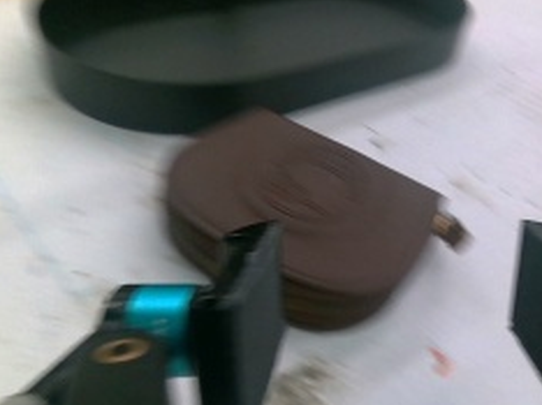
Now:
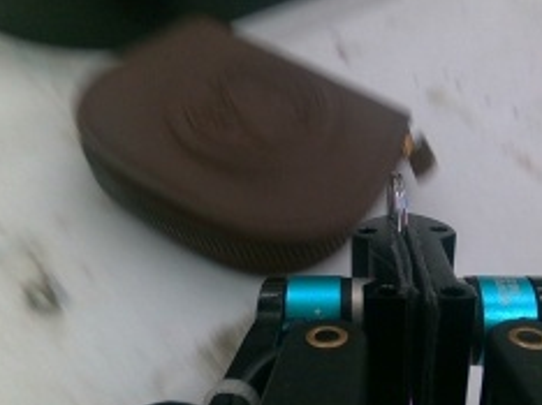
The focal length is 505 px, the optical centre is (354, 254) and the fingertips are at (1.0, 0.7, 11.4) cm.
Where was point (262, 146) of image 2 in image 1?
[320, 214]
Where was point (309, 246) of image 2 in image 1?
[360, 300]
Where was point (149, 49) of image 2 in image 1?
[223, 131]
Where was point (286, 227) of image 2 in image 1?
[342, 282]
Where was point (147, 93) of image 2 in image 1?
[223, 166]
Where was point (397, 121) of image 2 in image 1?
[433, 197]
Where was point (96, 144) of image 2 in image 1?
[179, 204]
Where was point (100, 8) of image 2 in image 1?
[181, 98]
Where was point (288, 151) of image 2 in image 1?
[341, 219]
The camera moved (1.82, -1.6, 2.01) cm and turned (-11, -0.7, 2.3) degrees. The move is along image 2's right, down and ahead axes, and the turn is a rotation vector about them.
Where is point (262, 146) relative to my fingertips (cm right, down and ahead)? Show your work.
Match in image 1: (320, 214)
Lens distortion: small
With the camera's turn undone = (320, 214) rotated by (11, 0.7, -2.3) degrees = (322, 115)
Parallax in x = 322 - 262 = 60 px
Pixels from centre = 322 - 354 = -32 px
Depth = (focal length * move right - pixels from centre * move ahead) / parallax = (505 * 1.82 - (-32) * 2.01) / 60 = (919.1 - (-64.32)) / 60 = 983.42 / 60 = 16.4 cm
Right of the camera = (x - centre x) * depth / focal length = (262 - 354) * 16.4 / 505 = -3.0 cm
Down from the camera = (y - centre y) * depth / focal length = (146 - 254) * 16.4 / 505 = -3.5 cm
Offset = (right, down, depth) - fingertips = (-3.0, -3.5, 16.4) - (1.0, 0.7, 11.4) = (-4.0, -4.2, 5.0) cm
Between the fingers? no
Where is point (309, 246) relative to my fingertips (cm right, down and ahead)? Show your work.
Match in image 1: (360, 300)
Lens distortion: small
With the camera's turn undone = (360, 300) rotated by (11, 0.7, -2.3) degrees = (366, 202)
Parallax in x = 366 - 309 = 57 px
Pixels from centre = 366 - 354 = 12 px
Depth = (focal length * move right - pixels from centre * move ahead) / parallax = (505 * 1.82 - 12 * 2.01) / 57 = (919.1 - 24.12) / 57 = 894.98 / 57 = 15.7 cm
Right of the camera = (x - centre x) * depth / focal length = (309 - 354) * 15.7 / 505 = -1.4 cm
Down from the camera = (y - centre y) * depth / focal length = (246 - 254) * 15.7 / 505 = -0.2 cm
Offset = (right, down, depth) - fingertips = (-1.4, -0.2, 15.7) - (1.0, 0.7, 11.4) = (-2.4, -0.9, 4.3) cm
Between the fingers? no
